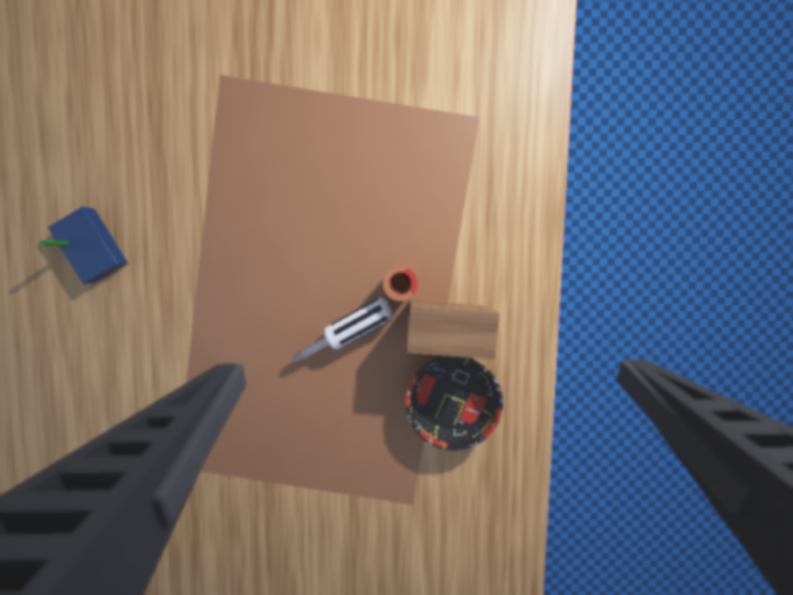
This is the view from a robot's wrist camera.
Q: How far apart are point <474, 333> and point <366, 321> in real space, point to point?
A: 10.1 cm
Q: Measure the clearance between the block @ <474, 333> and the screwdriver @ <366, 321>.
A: 1.5 cm
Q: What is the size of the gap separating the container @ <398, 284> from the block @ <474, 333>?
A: 0.5 cm
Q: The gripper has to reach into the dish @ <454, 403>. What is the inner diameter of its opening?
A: 8.8 cm
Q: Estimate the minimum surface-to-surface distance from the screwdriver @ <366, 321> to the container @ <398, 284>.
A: 0.7 cm
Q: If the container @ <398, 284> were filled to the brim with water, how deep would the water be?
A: 3.0 cm
